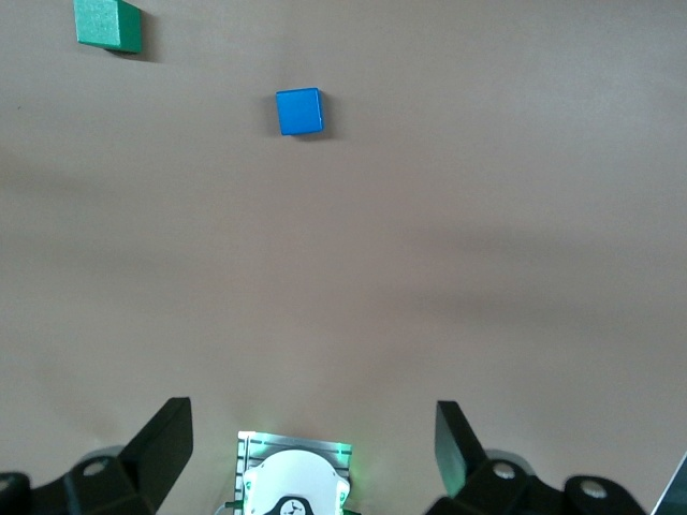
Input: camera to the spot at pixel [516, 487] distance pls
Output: 0.098 m
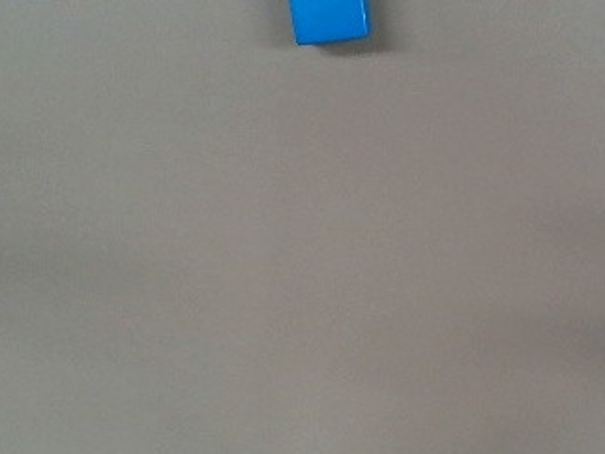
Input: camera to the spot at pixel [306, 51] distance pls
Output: 0.555 m
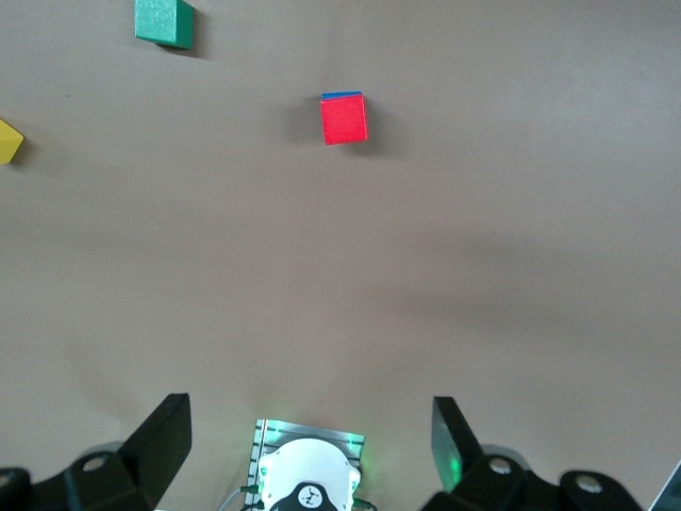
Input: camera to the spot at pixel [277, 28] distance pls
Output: 0.518 m
